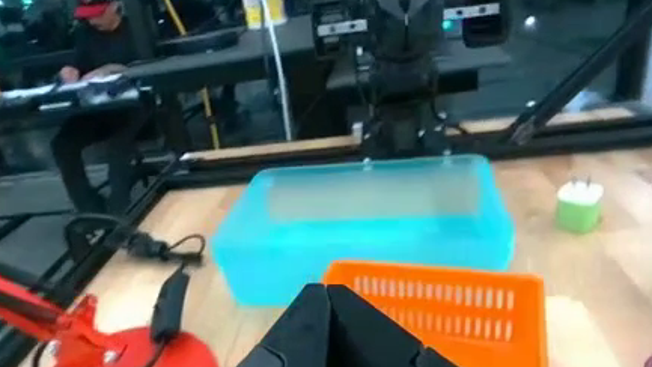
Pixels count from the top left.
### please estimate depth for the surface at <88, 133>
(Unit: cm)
235.3 centimeters from the camera.

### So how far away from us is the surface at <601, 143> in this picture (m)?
I'd say 0.681 meters.

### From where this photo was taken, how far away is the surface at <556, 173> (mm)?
I'd say 633 millimeters.

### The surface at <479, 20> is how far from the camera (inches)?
It's 19.4 inches away.

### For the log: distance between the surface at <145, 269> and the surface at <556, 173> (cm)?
Close to 50.9 centimeters.

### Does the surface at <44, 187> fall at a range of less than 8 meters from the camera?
yes

